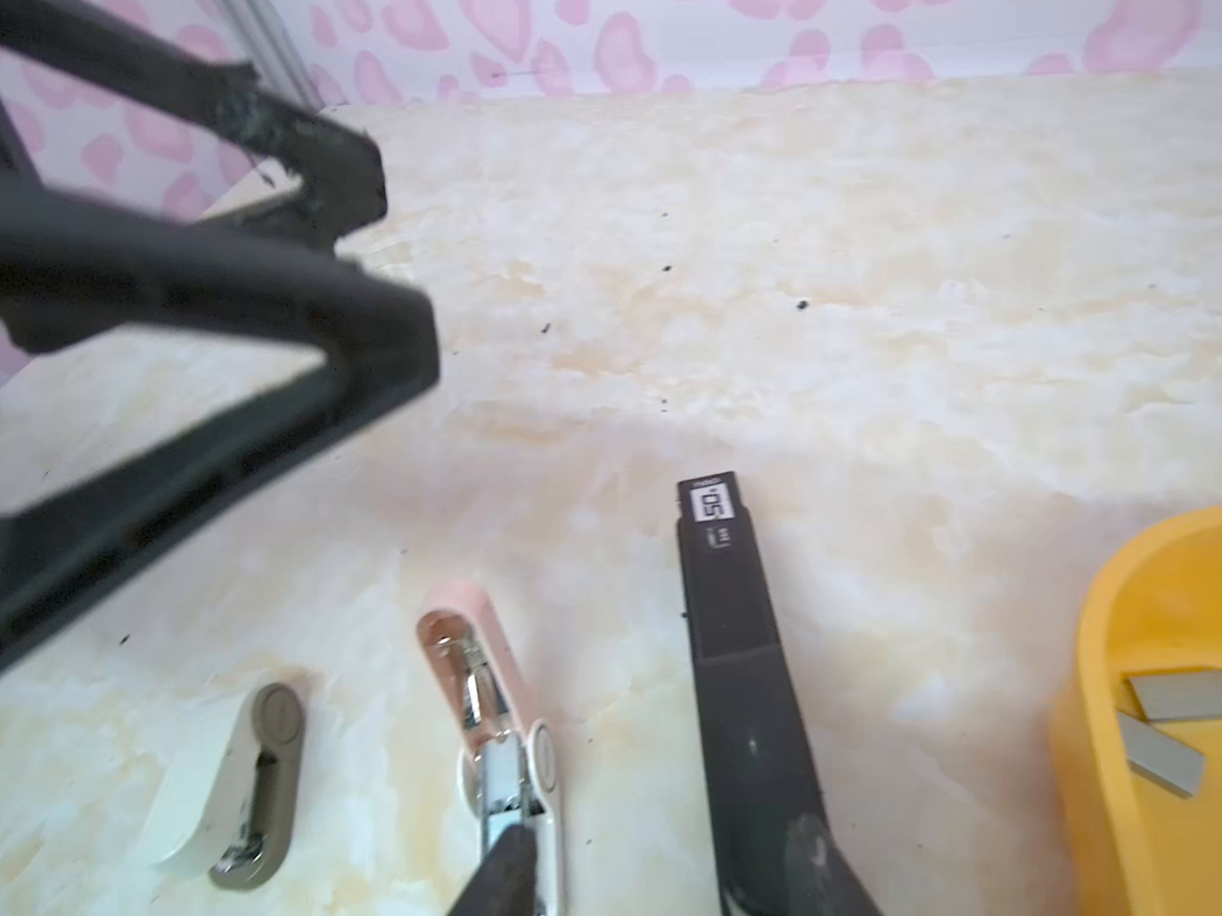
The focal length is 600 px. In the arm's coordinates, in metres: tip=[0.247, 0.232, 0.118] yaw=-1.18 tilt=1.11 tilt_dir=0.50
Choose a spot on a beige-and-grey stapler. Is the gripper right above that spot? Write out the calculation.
Beige-and-grey stapler: pixel (249, 790)
Going straight down, the gripper lands at: (728, 912)
Gap right in the image ≈ -0.169 m
Gap up in the image ≈ 0.038 m
Image right, in the arm's axes = (cos(yaw), sin(yaw)) = (cos(-1.18), sin(-1.18)) = (0.381, -0.925)
Image up, in the arm's axes = (-sin(yaw), cos(yaw)) = (0.925, 0.381)
Move = gap right · image right + gap up · image up = -0.169 · (0.381, -0.925) + 0.038 · (0.925, 0.381) = (-0.029, 0.171) m
New position = tip + move = (0.247, 0.232) + (-0.029, 0.171) = (0.218, 0.403) m
Distance to move = √((-0.029)² + 0.171²) = 0.173 m
Lined up (within 0.02 m)? 0.173 ≥ 0.02, so no
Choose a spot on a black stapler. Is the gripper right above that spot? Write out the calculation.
Black stapler: pixel (730, 661)
Going straight down, the gripper lands at: (728, 912)
Gap right in the image ≈ 0.011 m
Gap up in the image ≈ 0.053 m
Image right, in the arm's axes = (cos(yaw), sin(yaw)) = (cos(-1.18), sin(-1.18)) = (0.381, -0.925)
Image up, in the arm's axes = (-sin(yaw), cos(yaw)) = (0.925, 0.381)
Move = gap right · image right + gap up · image up = 0.011 · (0.381, -0.925) + 0.053 · (0.925, 0.381) = (0.053, 0.010) m
New position = tip + move = (0.247, 0.232) + (0.053, 0.010) = (0.300, 0.242) m
Distance to move = √(0.053² + 0.010²) = 0.054 m
Lined up (within 0.02 m)? 0.054 ≥ 0.02, so no
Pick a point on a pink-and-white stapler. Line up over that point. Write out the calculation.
Pink-and-white stapler: pixel (494, 746)
Going straight down, the gripper lands at: (728, 912)
Gap right in the image ≈ -0.073 m
Gap up in the image ≈ 0.045 m
Image right, in the arm's axes = (cos(yaw), sin(yaw)) = (cos(-1.18), sin(-1.18)) = (0.381, -0.925)
Image up, in the arm's axes = (-sin(yaw), cos(yaw)) = (0.925, 0.381)
Move = gap right · image right + gap up · image up = -0.073 · (0.381, -0.925) + 0.045 · (0.925, 0.381) = (0.014, 0.085) m
New position = tip + move = (0.247, 0.232) + (0.014, 0.085) = (0.261, 0.317) m
Distance to move = √(0.014² + 0.085²) = 0.086 m
Lined up to begin with (within 0.02 m)? 0.086 ≥ 0.02, so no
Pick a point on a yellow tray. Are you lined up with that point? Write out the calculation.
Yellow tray: pixel (1103, 811)
Going straight down, the gripper lands at: (728, 912)
Gap right in the image ≈ 0.089 m
Gap up in the image ≈ 0.012 m
Image right, in the arm's axes = (cos(yaw), sin(yaw)) = (cos(-1.18), sin(-1.18)) = (0.381, -0.925)
Image up, in the arm's axes = (-sin(yaw), cos(yaw)) = (0.925, 0.381)
Move = gap right · image right + gap up · image up = 0.089 · (0.381, -0.925) + 0.012 · (0.925, 0.381) = (0.045, -0.078) m
New position = tip + move = (0.247, 0.232) + (0.045, -0.078) = (0.292, 0.154) m
Distance to move = √(0.045² + (-0.078)²) = 0.090 m
Lined up (within 0.02 m)? 0.090 ≥ 0.02, so no
